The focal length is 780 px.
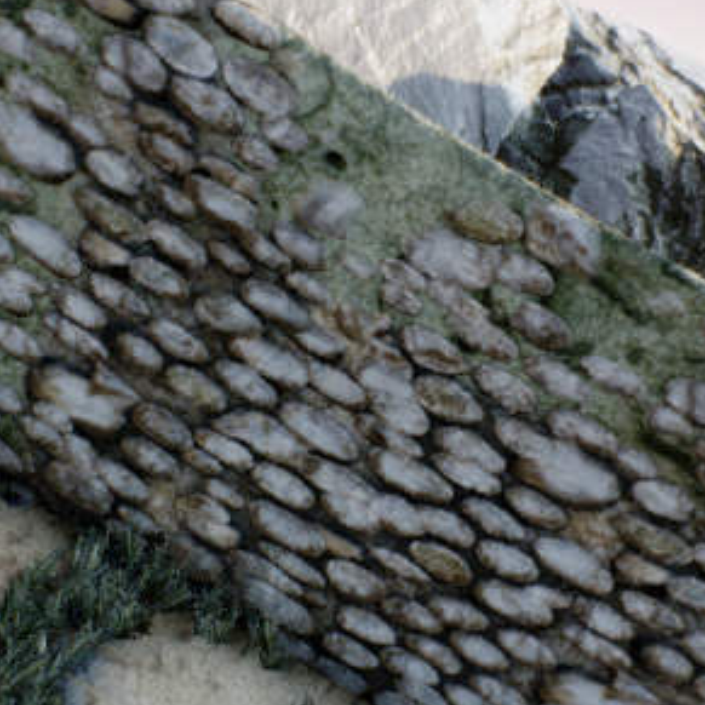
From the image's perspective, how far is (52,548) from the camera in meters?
4.44

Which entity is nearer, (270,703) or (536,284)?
(536,284)

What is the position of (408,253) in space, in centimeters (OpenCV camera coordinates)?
(29, -49, 383)

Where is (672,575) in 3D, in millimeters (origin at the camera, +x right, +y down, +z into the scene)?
(1656, 1150, 3792)

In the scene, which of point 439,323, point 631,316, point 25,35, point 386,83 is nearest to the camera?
point 631,316

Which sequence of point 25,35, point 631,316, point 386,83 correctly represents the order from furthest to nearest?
point 386,83
point 25,35
point 631,316

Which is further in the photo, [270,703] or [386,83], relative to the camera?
[386,83]

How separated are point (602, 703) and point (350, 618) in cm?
146

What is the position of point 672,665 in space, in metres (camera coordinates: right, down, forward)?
(1.70, 1.66, 3.89)

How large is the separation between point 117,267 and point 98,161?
541mm

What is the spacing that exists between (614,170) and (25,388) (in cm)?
481

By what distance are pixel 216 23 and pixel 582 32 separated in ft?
30.8

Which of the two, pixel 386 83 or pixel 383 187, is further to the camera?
pixel 386 83

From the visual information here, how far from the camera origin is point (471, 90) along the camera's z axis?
7043mm

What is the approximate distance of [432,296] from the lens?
151 inches

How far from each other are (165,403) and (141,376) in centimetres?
19

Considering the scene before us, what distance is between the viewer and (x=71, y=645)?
3.92m

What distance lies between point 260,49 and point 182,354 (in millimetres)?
1590

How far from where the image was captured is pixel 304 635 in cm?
443

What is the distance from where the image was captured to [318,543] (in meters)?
4.28

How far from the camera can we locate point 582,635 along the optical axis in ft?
13.1

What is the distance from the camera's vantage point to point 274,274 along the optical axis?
4.03 meters

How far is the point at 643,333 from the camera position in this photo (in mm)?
3596
